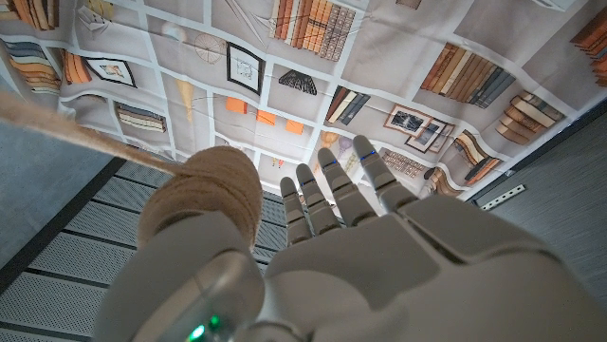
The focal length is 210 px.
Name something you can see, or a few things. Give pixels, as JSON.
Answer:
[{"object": "roll", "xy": [213, 191]}]

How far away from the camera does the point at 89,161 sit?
1.311 m

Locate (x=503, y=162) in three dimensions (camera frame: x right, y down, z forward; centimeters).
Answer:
(63.6, -3.7, 65.7)

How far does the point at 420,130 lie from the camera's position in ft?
2.108

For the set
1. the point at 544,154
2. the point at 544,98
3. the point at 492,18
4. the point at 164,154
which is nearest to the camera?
the point at 492,18

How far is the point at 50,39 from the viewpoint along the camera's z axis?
2.013 feet

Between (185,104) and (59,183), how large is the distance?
42.68 inches

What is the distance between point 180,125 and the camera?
29.63 inches

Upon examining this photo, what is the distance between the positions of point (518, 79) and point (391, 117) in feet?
0.982

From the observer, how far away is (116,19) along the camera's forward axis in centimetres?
52.5

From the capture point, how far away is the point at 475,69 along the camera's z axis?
0.535 meters

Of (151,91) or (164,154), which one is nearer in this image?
(151,91)

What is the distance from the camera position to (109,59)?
1.971 feet

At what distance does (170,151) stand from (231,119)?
13.31 inches

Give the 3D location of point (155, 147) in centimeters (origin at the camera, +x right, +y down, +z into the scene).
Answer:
(-56.8, -10.2, 83.2)

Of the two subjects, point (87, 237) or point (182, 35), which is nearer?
point (182, 35)

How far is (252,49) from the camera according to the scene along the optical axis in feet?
1.824

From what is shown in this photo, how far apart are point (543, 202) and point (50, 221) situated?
285.7 cm
